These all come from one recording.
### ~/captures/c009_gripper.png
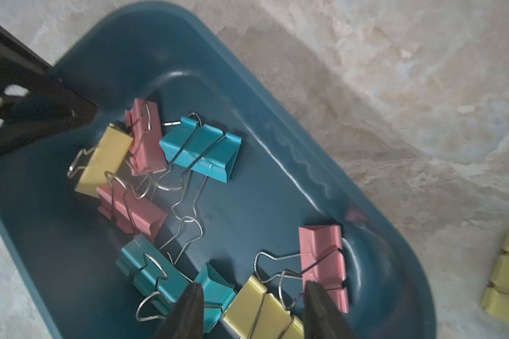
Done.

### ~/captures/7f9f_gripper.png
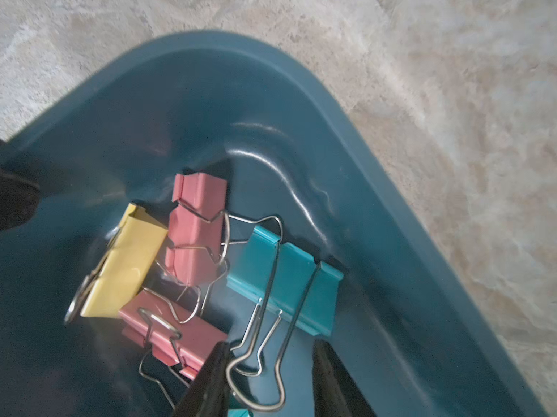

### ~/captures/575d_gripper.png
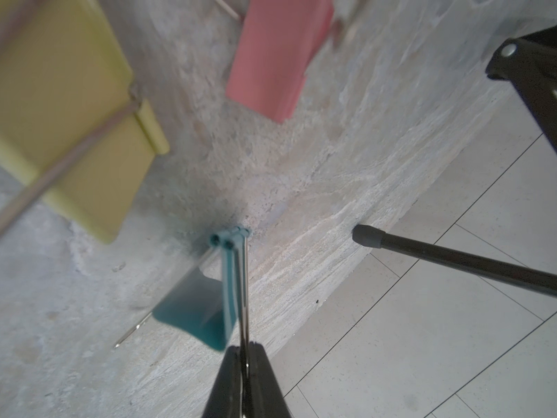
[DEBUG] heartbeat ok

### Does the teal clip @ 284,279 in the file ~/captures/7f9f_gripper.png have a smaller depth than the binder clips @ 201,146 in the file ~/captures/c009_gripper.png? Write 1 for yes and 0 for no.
1

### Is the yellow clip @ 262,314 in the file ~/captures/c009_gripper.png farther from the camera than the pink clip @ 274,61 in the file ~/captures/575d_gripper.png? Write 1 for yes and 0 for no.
1

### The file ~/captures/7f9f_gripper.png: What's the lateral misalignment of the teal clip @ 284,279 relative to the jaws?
Right 0.6 centimeters

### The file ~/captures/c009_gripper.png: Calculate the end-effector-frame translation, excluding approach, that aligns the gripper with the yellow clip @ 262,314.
Right 0.5 centimeters, then down 8.1 centimeters

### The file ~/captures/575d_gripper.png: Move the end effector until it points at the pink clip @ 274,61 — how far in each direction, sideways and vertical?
Right 0.7 centimeters, then up 9.6 centimeters

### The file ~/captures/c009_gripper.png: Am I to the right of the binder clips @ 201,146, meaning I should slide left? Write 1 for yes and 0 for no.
1

